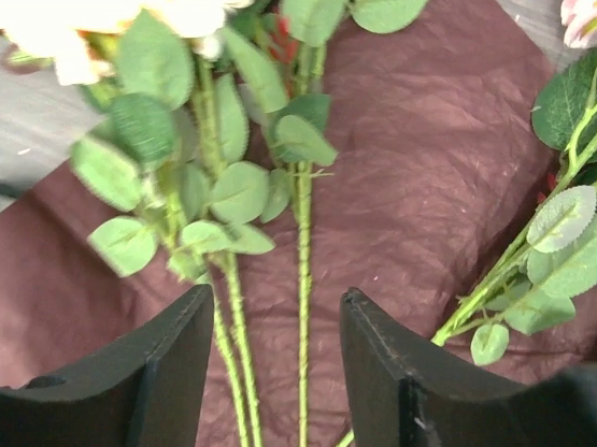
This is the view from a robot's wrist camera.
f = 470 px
Q1. Point x=481, y=433 — depth (cm)?
A1. 4.8 centimetres

Q2. depth of point x=245, y=301
[cm]
A2. 28.6 centimetres

Q3. closer to camera: point x=171, y=243 or point x=107, y=431?
A3. point x=107, y=431

Q4. Could you estimate how far point x=192, y=231 is from the camera (cm)?
A4. 24.8 centimetres

Q5. Tell me how far it is between point x=481, y=433 and point x=192, y=231. [cm]
A5. 21.5 centimetres

Q6. What's the depth of point x=483, y=111 in this frame (cm)?
A6. 27.2 centimetres

Q7. Tell me how far into the scene point x=506, y=51 sits, measured from the camera. [cm]
A7. 26.8 centimetres

